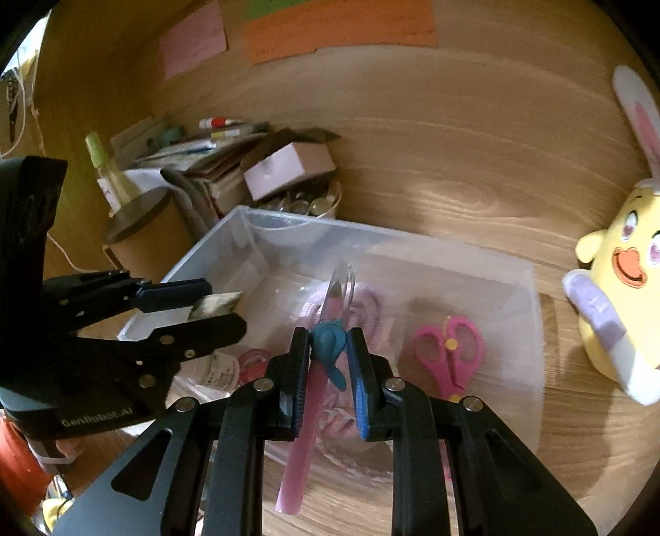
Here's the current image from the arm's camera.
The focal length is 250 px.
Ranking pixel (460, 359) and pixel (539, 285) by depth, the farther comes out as pixel (539, 285).
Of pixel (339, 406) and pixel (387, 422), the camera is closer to pixel (387, 422).
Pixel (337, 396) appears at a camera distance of 13.7 centimetres.
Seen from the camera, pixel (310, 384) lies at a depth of 10.6 centimetres.
